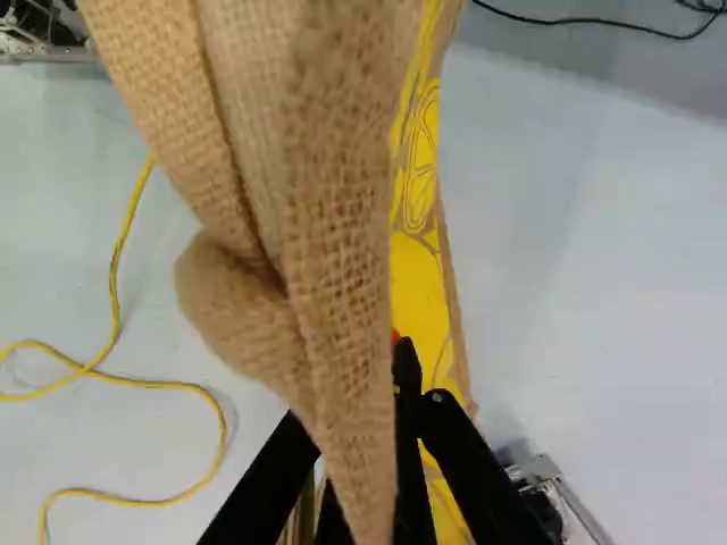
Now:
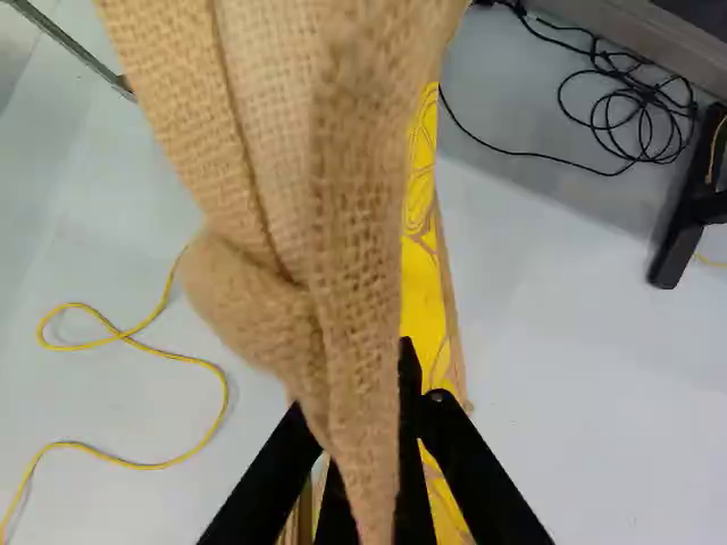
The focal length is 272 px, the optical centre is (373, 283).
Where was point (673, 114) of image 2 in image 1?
out of view
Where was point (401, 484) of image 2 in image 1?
on the gripper
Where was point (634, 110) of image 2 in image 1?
out of view
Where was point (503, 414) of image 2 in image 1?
[566, 387]
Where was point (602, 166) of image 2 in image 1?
[674, 26]
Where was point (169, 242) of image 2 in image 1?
[102, 246]
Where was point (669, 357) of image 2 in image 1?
out of view
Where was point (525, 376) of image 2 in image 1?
[591, 337]
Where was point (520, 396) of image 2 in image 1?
[586, 363]
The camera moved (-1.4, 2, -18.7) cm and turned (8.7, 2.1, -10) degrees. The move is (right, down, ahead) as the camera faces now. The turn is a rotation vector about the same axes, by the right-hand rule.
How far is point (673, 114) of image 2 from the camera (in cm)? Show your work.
In image 1: out of view, so can't triangulate
Depth: about 75.0 cm
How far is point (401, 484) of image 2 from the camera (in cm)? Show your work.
In image 1: it moves with the camera, so can't triangulate
Depth: about 9.1 cm
